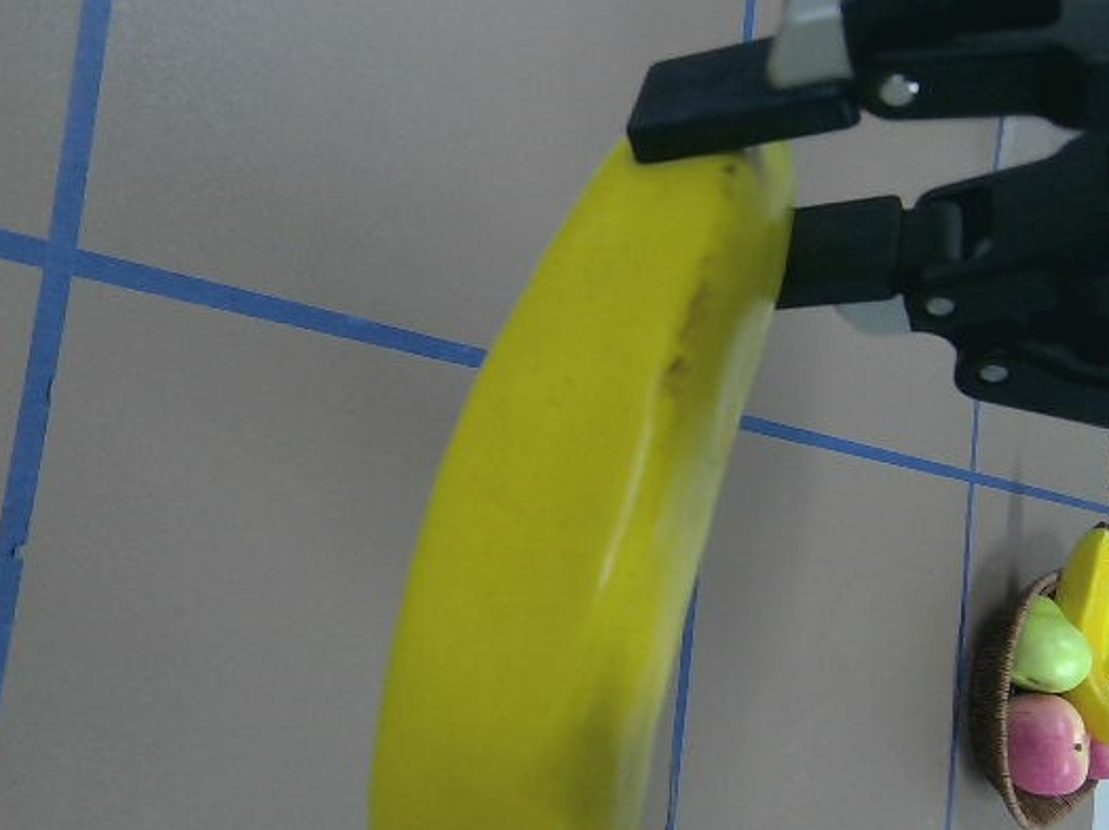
Width-wise, the green pear at pixel (1053, 659) comes in at 6 cm.
The green pear at pixel (1053, 659) is at a depth of 84 cm.
The camera sees the banana at pixel (1084, 594) at a depth of 87 cm.
The distance from the camera to the wicker basket at pixel (1034, 812) is 87 cm.
